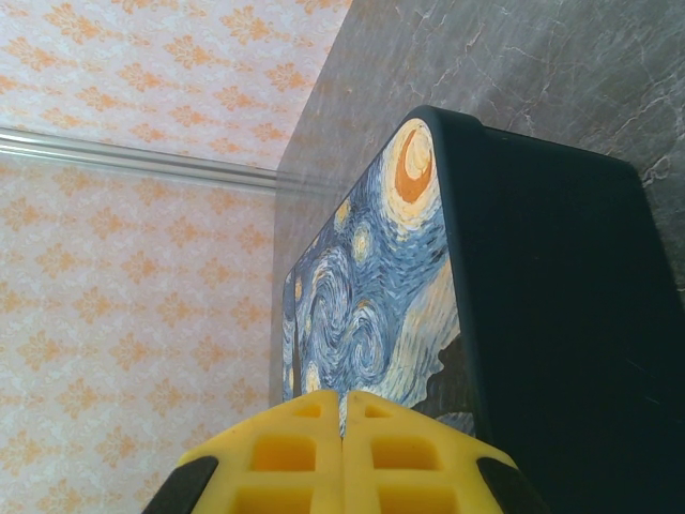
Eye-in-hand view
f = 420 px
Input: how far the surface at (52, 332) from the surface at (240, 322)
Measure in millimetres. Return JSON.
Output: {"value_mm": 287}
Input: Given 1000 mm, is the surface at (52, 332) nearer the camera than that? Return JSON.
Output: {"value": true}
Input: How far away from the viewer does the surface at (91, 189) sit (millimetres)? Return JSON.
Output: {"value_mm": 720}
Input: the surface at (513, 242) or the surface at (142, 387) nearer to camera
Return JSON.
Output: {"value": "surface at (513, 242)"}
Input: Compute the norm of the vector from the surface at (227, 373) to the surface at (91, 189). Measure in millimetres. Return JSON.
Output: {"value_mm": 397}
